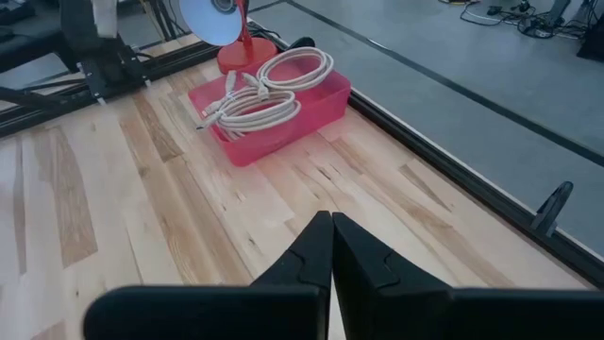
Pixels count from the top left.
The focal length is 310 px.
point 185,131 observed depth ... 60.0 cm.
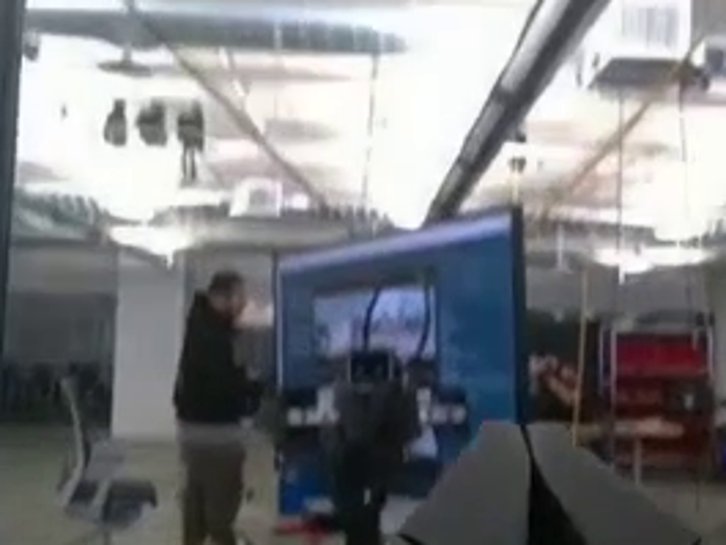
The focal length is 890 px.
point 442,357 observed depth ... 126.7 cm.
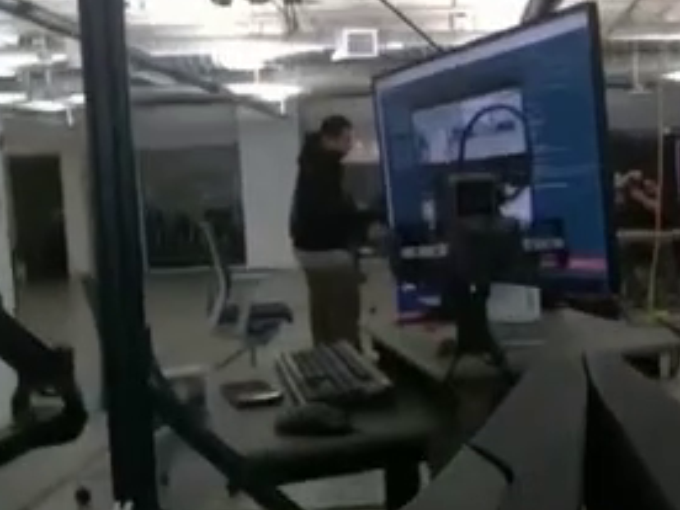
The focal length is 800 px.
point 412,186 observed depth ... 160.3 cm.
